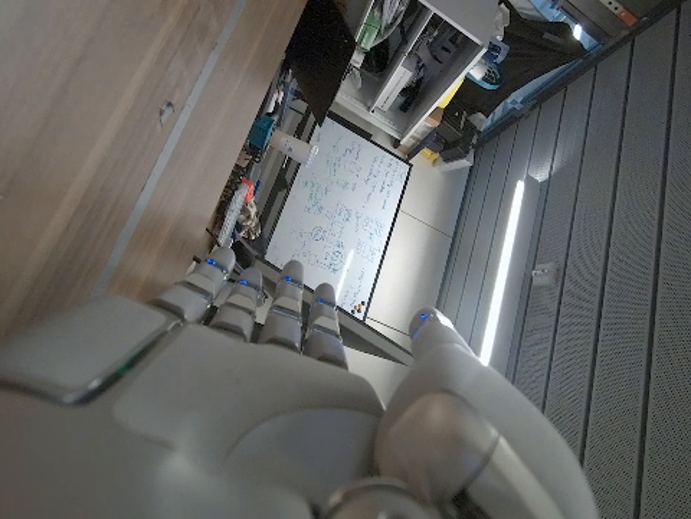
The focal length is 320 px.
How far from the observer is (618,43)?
177.9 cm

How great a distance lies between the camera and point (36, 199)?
13.8 centimetres

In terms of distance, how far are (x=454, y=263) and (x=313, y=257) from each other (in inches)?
47.10

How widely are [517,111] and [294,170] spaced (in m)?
1.72

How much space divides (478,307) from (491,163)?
1.12m

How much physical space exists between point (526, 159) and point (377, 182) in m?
1.01

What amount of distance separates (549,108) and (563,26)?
0.44 m

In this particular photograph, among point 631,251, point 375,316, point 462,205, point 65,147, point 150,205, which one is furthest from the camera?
point 462,205

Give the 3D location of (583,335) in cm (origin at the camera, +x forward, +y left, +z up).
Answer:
(142.6, -106.0, -31.3)

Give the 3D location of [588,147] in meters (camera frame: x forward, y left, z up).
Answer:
(1.749, -1.307, 0.553)

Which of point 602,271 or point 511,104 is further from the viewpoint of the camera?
point 511,104

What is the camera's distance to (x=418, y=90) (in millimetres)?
2427

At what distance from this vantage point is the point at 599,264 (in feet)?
4.82

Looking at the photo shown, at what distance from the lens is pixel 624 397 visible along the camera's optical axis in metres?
1.20

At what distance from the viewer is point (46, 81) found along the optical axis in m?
0.12

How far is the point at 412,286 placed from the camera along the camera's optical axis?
2.56m

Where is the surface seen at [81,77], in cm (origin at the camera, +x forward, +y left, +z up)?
(13.7, 11.3, 7.2)

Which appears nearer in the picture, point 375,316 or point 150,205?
point 150,205

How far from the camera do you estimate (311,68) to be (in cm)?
86.3

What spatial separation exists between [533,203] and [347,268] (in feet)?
3.96

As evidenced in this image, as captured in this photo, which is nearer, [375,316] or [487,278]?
[487,278]

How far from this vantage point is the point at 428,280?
2616mm

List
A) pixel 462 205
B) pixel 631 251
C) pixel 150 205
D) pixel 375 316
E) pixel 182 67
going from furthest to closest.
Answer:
pixel 462 205, pixel 375 316, pixel 631 251, pixel 150 205, pixel 182 67
